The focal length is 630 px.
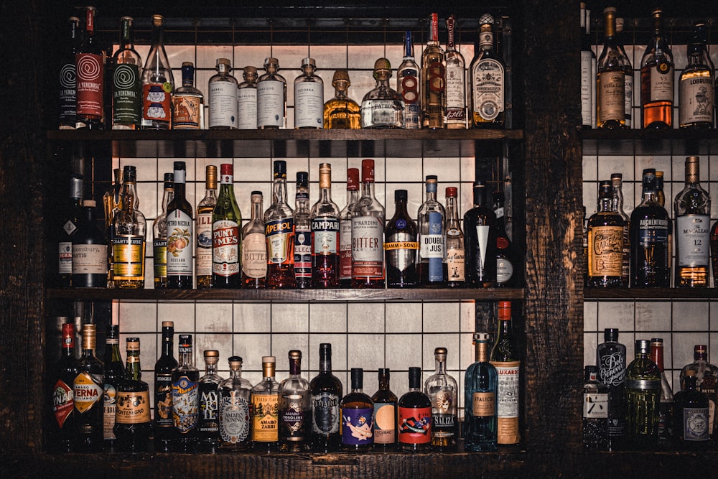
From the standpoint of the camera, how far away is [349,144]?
1.82m

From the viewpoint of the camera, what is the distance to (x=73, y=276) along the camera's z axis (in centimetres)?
179

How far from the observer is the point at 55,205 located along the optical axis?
5.86 ft

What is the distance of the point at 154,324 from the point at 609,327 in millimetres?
1488

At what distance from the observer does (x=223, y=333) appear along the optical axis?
81.8 inches

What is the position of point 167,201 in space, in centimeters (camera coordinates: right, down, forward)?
(-61, -12, 201)

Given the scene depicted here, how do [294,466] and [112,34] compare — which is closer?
[294,466]

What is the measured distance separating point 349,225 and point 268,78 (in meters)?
0.49

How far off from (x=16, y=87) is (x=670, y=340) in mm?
2128

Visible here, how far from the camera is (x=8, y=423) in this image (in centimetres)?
166

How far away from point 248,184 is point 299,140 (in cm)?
41

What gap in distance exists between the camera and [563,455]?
167 centimetres

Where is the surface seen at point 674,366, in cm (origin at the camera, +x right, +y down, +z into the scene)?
(104, 42, 209)

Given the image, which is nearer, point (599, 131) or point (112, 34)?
point (599, 131)

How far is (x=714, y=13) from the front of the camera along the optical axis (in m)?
1.98

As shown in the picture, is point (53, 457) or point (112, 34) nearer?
point (53, 457)

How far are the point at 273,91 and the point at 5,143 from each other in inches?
28.8

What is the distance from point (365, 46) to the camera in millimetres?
2131

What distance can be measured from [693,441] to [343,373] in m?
1.03

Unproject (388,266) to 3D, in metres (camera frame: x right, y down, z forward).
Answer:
(0.09, 0.08, 1.83)

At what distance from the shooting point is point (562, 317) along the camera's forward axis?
5.56 ft
